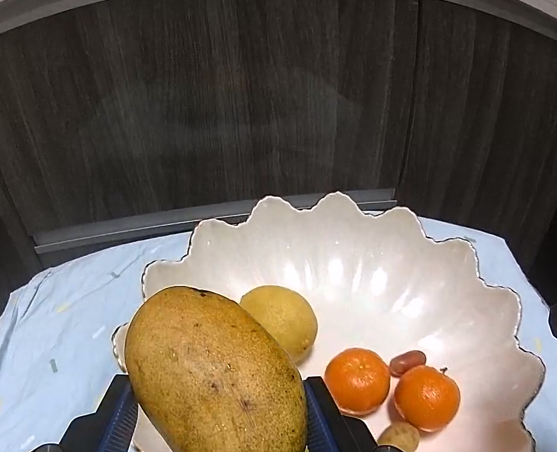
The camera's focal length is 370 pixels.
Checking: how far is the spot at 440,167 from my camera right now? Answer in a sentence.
It's about 56.7 cm away.
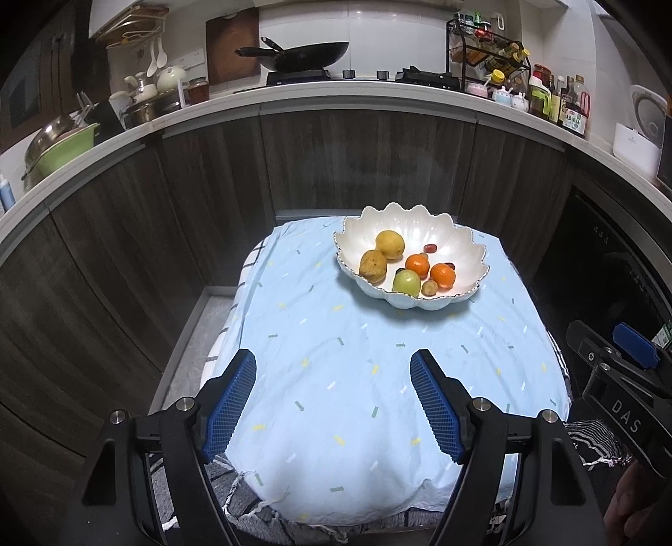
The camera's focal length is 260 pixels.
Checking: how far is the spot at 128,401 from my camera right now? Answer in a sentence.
It's about 52.3 cm away.
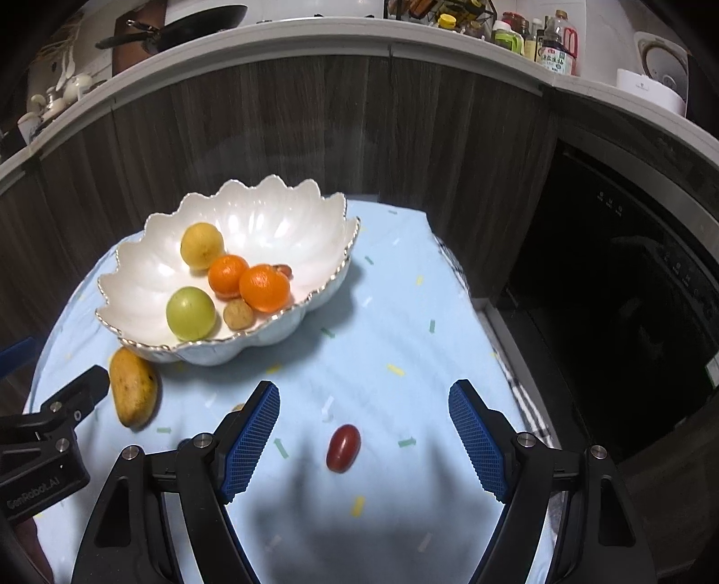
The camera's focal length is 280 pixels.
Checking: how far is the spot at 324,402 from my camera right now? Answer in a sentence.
It's about 19.3 cm away.
